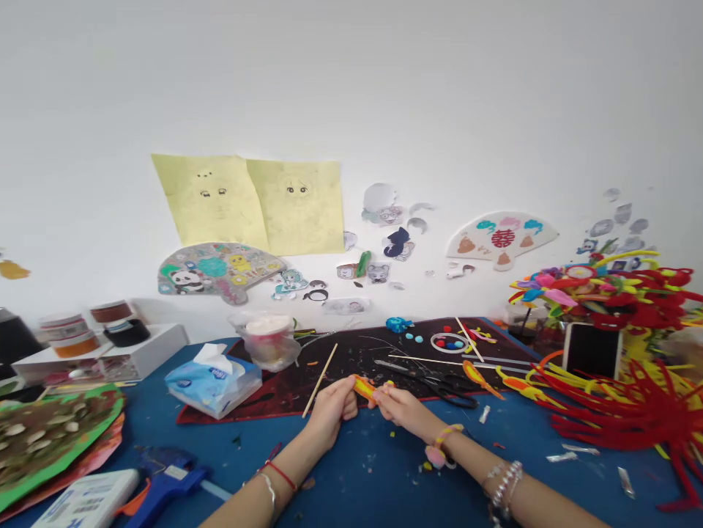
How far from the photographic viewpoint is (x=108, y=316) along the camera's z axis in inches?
23.32

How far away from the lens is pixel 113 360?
1.939ft

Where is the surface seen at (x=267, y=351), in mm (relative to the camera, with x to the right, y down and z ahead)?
(-175, 243, 479)

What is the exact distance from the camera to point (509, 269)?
696 millimetres

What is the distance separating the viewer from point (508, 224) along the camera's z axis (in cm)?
64.6

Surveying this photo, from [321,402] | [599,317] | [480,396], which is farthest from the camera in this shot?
[599,317]

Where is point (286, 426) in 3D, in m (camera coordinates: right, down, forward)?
(-0.102, 0.339, 0.354)

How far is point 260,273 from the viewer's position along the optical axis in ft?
2.057

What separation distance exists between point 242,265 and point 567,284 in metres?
0.731

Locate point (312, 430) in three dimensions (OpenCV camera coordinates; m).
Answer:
(-0.053, 0.300, 0.306)

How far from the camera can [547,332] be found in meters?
0.534

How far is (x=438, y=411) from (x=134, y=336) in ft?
2.310

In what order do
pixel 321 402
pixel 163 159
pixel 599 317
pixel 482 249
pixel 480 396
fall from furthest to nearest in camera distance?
pixel 482 249, pixel 163 159, pixel 599 317, pixel 480 396, pixel 321 402

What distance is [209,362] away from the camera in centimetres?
43.0

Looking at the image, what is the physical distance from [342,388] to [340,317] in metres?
0.342

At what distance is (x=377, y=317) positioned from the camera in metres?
0.698

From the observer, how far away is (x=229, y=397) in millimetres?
384

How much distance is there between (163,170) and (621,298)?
96.7cm

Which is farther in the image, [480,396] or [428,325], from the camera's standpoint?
[428,325]

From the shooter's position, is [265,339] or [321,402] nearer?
[321,402]

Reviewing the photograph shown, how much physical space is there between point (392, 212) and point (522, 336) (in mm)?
585

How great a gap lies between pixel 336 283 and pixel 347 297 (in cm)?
6.5
